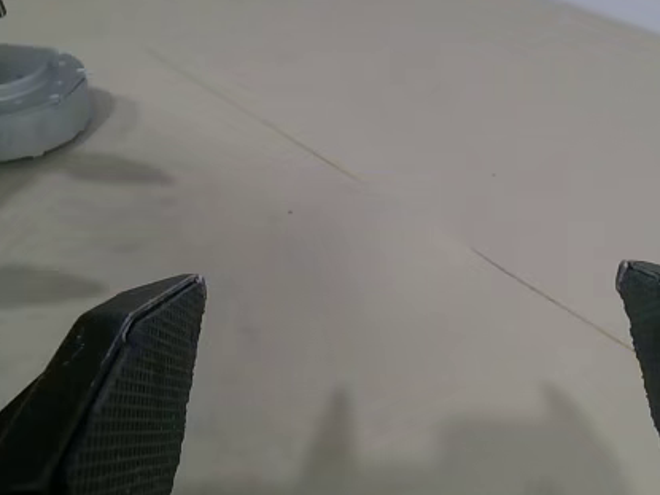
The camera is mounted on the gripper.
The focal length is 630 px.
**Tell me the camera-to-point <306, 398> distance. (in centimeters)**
22.8

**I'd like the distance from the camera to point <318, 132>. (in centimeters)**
38.4

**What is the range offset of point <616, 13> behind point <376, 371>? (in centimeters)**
34.3

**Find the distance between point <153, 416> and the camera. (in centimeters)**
8.0

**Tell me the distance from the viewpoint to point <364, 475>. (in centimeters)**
20.3

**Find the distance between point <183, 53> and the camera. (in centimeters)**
47.0

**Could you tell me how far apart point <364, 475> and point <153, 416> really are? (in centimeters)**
13.8

